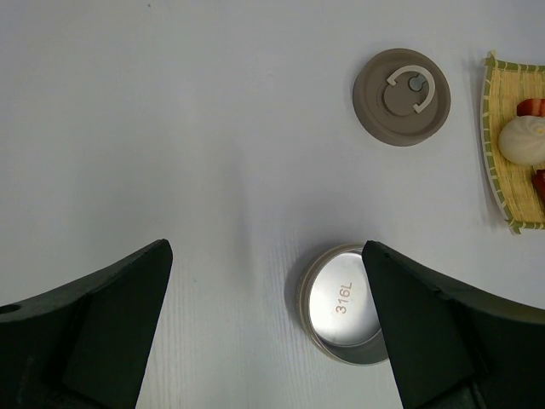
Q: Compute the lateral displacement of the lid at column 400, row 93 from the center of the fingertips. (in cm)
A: right: 14.8 cm
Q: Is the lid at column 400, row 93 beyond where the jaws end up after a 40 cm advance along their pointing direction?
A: no
